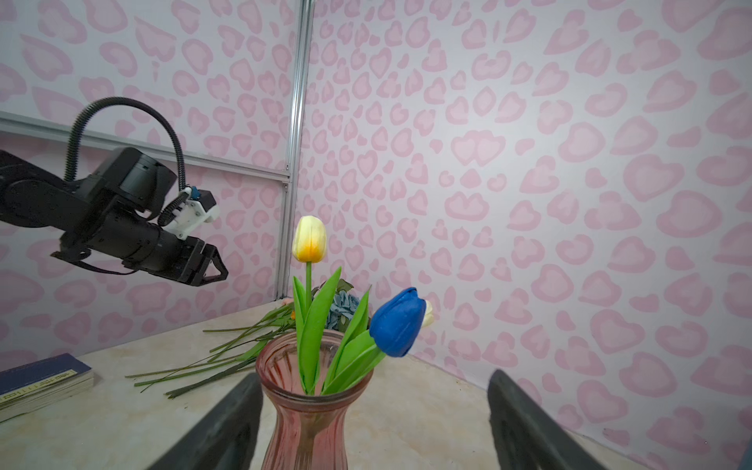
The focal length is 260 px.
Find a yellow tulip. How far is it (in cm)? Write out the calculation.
Position in the image: (309, 242)
Edge pixels: (294, 238), (326, 240)
Apparent size = sqrt((326 - 294)^2 + (240 - 238)^2) = 32 px
True size ≈ 3.1 cm
Depth = focal length * true size / apparent size = 260 * 3.1 / 32 = 25.2 cm
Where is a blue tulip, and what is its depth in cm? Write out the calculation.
Position in the image: (398, 319)
Edge pixels: (380, 348), (417, 294)
Apparent size = sqrt((417 - 380)^2 + (348 - 294)^2) = 65 px
True size ≈ 4.2 cm
Depth = focal length * true size / apparent size = 260 * 4.2 / 65 = 16.8 cm
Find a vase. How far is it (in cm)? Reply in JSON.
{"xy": [306, 444], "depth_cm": 20.7}
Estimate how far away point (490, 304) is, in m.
0.597
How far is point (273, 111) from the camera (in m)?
0.846
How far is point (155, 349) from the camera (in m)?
0.552
